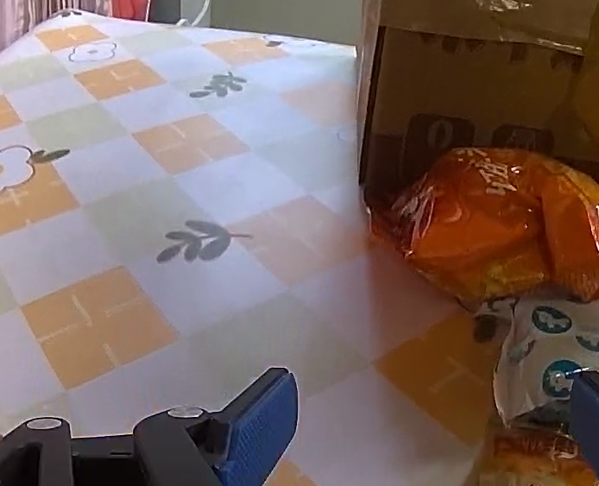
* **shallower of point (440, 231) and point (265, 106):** Point (440, 231)
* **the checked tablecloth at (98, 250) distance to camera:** 31 cm
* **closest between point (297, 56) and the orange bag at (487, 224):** The orange bag at (487, 224)
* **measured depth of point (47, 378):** 25 cm
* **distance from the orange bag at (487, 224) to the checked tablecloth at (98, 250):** 18 cm
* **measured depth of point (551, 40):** 29 cm
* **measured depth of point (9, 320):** 27 cm
